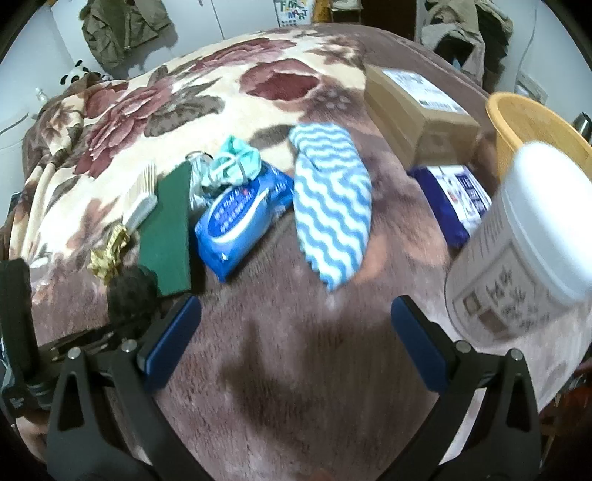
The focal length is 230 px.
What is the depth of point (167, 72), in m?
0.696
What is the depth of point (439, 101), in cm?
19.2
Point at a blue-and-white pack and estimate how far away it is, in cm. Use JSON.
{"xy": [243, 212], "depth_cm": 19.7}
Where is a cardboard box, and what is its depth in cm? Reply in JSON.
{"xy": [422, 124], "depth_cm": 18.2}
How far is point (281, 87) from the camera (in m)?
0.359
